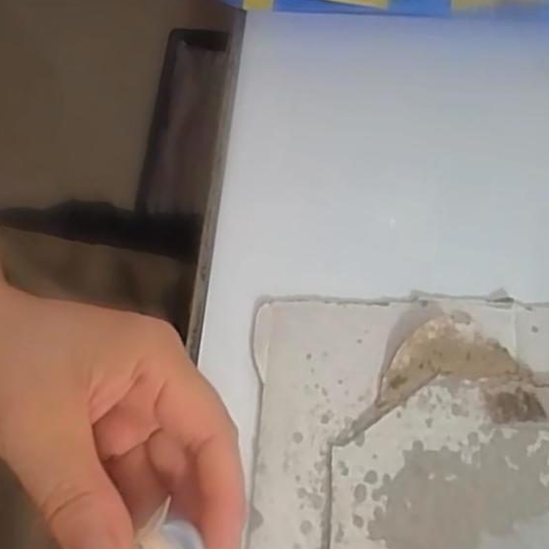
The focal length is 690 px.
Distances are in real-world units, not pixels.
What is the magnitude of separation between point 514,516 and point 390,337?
3.33 inches

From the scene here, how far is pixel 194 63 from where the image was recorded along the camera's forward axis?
1200mm

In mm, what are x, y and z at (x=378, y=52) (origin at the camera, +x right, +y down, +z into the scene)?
(59, -127, 377)

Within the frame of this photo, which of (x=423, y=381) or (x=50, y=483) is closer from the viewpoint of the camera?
(x=50, y=483)

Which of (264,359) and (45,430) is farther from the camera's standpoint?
(264,359)

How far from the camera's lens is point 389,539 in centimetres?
28.2

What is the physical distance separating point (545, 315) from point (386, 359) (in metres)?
0.08

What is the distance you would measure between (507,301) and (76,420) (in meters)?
0.19

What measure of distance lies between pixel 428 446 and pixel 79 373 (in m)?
0.14

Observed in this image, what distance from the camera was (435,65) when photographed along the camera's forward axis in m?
0.38

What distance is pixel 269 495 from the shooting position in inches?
11.51

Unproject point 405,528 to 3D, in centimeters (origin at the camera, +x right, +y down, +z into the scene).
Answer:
(5.2, 9.8, 28.3)

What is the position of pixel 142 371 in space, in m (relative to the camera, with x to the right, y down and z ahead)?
(-0.043, 0.031, 0.243)

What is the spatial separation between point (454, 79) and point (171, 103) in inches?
35.63

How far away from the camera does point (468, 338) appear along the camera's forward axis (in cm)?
30.5

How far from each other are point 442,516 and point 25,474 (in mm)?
157

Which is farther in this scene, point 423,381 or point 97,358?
point 423,381

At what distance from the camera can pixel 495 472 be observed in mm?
288

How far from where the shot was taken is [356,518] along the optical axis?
28.4 centimetres

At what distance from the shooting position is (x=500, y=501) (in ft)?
0.94

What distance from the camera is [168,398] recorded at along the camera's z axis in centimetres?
24.2
